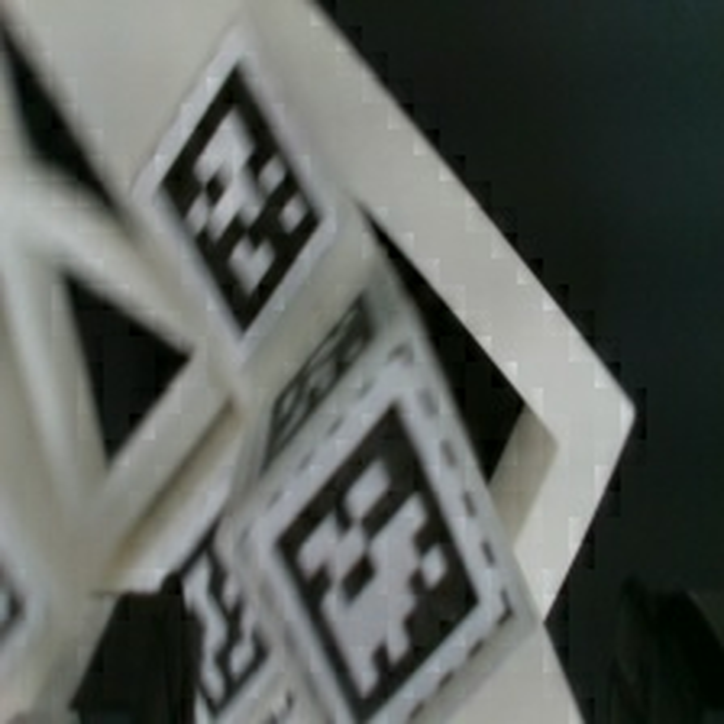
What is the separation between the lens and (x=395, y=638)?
0.227 ft

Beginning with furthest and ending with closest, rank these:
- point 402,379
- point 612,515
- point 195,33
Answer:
point 612,515 > point 195,33 > point 402,379

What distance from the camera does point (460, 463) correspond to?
66 millimetres

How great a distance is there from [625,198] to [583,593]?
0.312 ft

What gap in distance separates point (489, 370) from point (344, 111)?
85 mm

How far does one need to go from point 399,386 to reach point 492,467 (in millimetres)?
154

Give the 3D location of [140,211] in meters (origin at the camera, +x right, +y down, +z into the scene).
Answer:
(-0.039, -0.014, 0.088)

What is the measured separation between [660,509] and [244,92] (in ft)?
0.678

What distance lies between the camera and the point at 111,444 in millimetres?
193

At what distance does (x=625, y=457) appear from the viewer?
21.4 centimetres

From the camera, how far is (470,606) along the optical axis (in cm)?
6.9

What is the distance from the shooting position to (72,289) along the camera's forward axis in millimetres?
184

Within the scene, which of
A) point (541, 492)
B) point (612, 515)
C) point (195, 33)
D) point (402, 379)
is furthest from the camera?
point (612, 515)

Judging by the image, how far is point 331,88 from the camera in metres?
0.156

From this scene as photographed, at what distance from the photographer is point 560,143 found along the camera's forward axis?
0.193 metres

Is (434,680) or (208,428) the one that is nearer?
(434,680)

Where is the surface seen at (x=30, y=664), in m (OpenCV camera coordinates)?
(-0.064, 0.033, 0.097)

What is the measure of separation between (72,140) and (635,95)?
0.203m

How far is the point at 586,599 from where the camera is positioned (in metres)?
0.222

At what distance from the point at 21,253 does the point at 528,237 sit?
0.163 meters

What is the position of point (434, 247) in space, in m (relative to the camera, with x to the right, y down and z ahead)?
(0.022, -0.020, 0.166)

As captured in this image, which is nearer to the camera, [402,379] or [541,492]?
[402,379]
